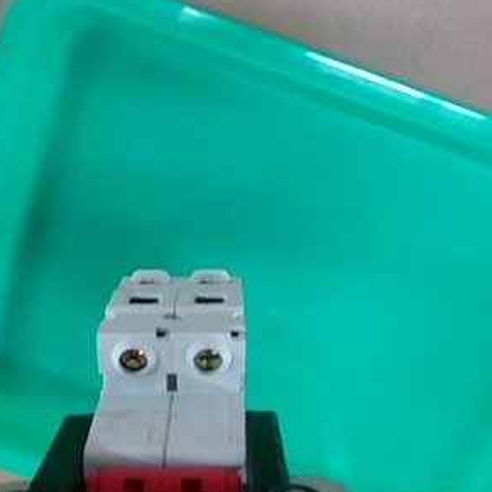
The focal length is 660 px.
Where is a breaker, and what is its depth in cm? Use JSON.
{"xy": [164, 450], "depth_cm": 13.7}
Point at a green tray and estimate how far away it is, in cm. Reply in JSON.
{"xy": [469, 283], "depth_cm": 32.4}
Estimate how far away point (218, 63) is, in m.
0.302
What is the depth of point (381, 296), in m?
0.331
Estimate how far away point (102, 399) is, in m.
0.153
